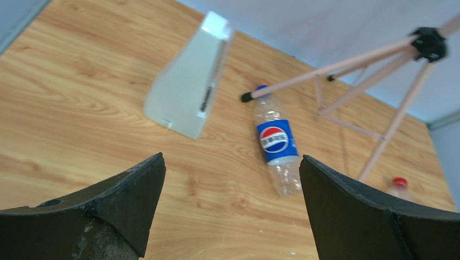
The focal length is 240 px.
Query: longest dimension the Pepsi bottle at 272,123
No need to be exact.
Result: 20 cm
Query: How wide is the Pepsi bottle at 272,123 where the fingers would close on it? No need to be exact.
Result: 6 cm
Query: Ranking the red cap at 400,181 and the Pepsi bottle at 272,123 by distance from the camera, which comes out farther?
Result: The red cap
